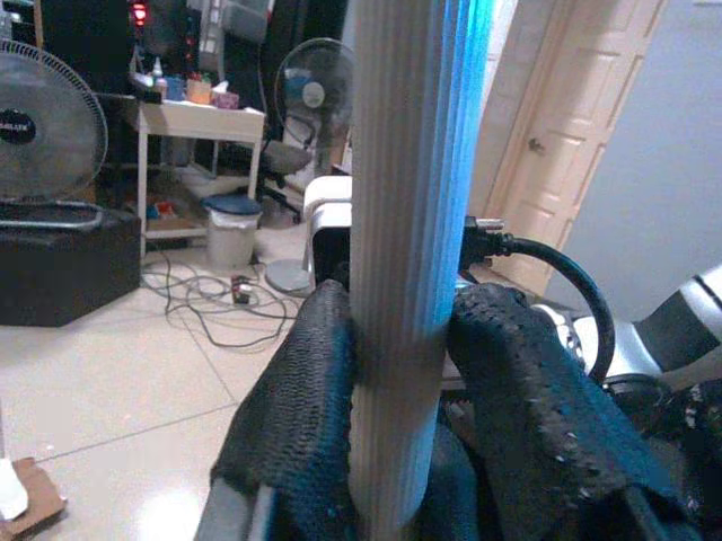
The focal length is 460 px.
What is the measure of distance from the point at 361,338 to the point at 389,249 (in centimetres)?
1.7

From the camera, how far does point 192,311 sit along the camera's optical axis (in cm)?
150.6

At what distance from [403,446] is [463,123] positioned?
6.6 cm

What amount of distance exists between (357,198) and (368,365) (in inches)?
1.26

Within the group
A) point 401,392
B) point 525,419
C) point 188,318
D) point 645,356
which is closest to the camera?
point 525,419

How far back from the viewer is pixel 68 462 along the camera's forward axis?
98.4cm

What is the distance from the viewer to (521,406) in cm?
6.6

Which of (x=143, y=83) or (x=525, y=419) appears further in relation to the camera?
(x=143, y=83)

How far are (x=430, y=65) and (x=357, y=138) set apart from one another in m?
0.021

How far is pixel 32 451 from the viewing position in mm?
988

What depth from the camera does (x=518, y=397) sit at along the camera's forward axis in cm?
6.7

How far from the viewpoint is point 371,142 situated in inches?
3.08

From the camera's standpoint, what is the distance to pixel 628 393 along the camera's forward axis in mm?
308

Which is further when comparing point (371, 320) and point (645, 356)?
point (645, 356)

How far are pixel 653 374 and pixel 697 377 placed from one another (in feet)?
0.096

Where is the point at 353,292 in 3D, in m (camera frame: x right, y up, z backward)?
(-0.002, -0.004, -0.086)

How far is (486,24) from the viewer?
0.068m

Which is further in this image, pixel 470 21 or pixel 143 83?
pixel 143 83

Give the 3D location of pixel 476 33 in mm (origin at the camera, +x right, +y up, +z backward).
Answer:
(16, 34, -65)

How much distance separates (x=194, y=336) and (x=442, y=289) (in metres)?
1.429

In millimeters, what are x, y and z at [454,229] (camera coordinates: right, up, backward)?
(17, 8, -84)

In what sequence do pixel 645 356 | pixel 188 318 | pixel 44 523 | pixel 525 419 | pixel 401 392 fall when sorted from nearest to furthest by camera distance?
pixel 525 419 < pixel 401 392 < pixel 645 356 < pixel 44 523 < pixel 188 318

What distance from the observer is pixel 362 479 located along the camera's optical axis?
0.106 m
